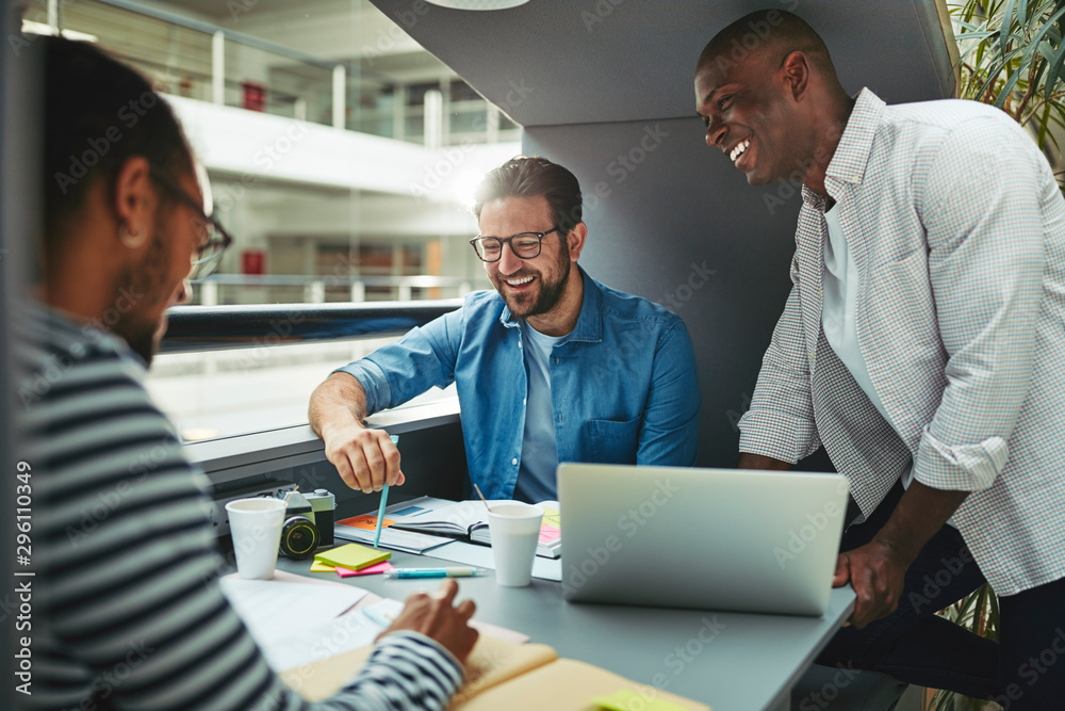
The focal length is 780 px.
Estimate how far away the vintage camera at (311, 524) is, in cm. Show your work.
Edges: (296, 490), (296, 559)
True size across the line of sight ≈ 11.3 cm
Size in pixels = 559 − 490 = 69 px
Depth = focal length × true size / size in pixels = 780 × 11.3 / 69 = 127.7 cm
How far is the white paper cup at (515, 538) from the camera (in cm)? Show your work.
Edges: (518, 501), (501, 585)
True size across the line of sight ≈ 12.3 cm
Size in pixels = √((518 − 501)² + (585 − 501)²) = 86 px
Depth = focal length × true size / size in pixels = 780 × 12.3 / 86 = 111.6 cm
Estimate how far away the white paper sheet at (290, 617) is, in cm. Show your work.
Edges: (220, 580), (380, 629)
True size across the line of sight ≈ 21.4 cm
Size in pixels = √((380 − 220)² + (629 − 580)²) = 167 px
Depth = focal length × true size / size in pixels = 780 × 21.4 / 167 = 100.0 cm
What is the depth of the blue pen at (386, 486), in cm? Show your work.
Edges: (395, 434), (376, 548)
True size across the line of sight ≈ 19.5 cm
Size in pixels = √((395 − 376)² + (548 − 434)²) = 116 px
Depth = focal length × true size / size in pixels = 780 × 19.5 / 116 = 131.1 cm
